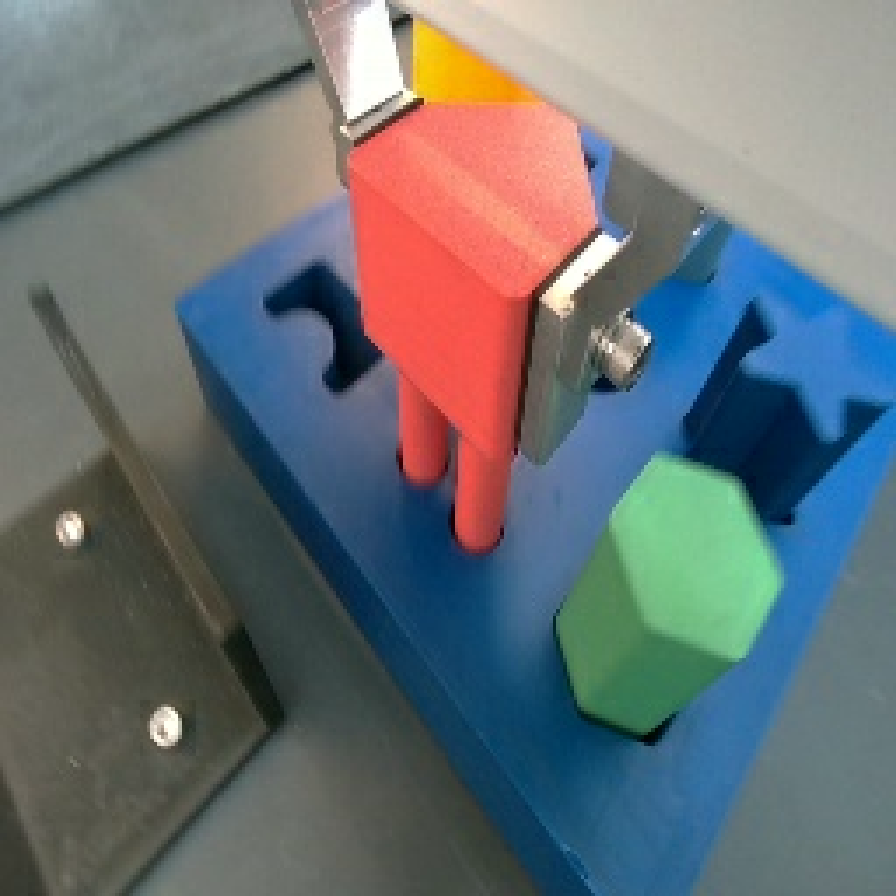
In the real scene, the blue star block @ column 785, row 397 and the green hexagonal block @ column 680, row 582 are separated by 6.5cm, point to point.
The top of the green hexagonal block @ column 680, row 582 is 10.0cm above the table.
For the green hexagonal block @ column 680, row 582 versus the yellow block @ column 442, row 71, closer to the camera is the green hexagonal block.
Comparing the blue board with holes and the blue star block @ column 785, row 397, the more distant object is the blue board with holes.
